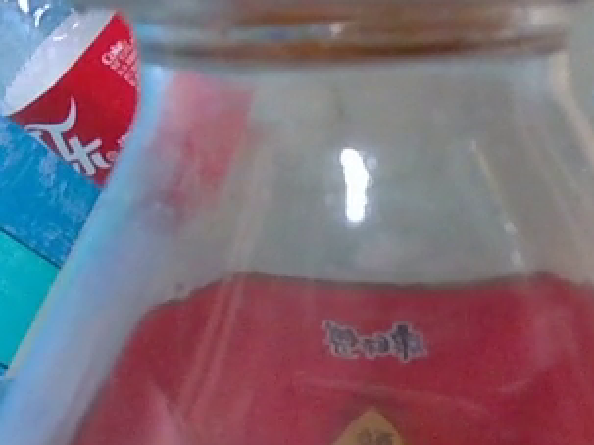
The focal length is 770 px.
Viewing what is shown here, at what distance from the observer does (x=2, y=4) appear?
0.274m

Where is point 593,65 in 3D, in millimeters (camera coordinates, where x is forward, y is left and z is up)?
(359, -143, 76)

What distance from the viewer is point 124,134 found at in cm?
29.1

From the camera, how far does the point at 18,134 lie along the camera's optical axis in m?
0.683

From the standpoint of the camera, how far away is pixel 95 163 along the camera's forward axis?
0.301 metres

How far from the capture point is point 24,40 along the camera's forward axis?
0.274 m

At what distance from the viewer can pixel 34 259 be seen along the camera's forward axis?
2.168 feet

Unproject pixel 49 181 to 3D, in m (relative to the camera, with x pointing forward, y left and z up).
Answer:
(0.691, 0.210, 0.035)

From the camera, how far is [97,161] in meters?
0.299

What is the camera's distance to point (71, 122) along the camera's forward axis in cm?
28.6

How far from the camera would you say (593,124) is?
333 mm
